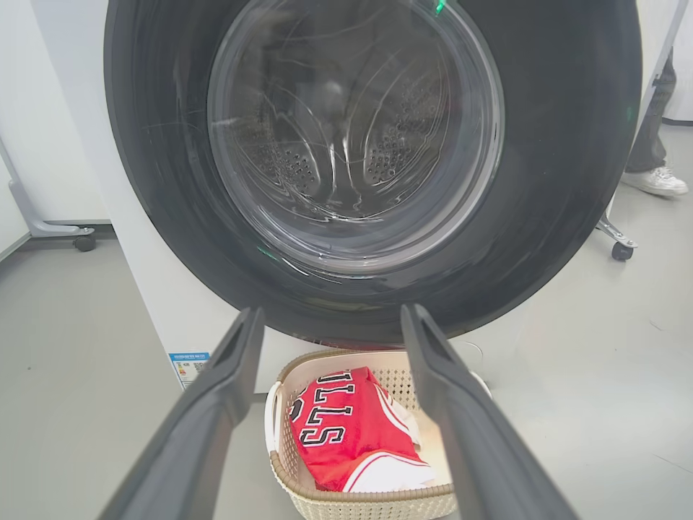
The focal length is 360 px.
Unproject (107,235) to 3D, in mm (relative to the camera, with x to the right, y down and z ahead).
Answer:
(-748, -74, 1055)

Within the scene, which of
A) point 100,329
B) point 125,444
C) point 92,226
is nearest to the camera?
point 125,444

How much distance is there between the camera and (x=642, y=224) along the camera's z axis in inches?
49.62

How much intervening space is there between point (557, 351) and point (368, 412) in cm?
49.5

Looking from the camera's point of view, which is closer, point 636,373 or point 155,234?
point 155,234

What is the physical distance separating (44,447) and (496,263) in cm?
74.5

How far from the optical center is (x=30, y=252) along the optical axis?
1.013 metres

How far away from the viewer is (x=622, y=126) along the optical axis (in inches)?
11.32

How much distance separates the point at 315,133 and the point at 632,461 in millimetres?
688

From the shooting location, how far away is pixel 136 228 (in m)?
0.433

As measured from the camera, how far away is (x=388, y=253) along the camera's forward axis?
0.466m

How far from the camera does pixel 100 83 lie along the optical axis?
33.9 cm

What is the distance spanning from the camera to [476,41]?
34.5cm

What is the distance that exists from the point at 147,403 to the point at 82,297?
42.3 centimetres

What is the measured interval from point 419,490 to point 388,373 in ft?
0.677

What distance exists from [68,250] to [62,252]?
0.017 m

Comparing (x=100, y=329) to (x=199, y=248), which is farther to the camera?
(x=100, y=329)

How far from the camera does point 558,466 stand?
0.548m

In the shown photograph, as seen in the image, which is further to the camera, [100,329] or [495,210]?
[100,329]

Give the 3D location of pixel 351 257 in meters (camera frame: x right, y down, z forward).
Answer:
(0.007, -0.002, 0.470)

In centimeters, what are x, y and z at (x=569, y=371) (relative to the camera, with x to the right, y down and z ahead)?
(43.8, 22.0, 71.3)

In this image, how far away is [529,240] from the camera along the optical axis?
0.380m

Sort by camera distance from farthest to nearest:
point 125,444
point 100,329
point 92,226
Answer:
point 92,226 → point 100,329 → point 125,444
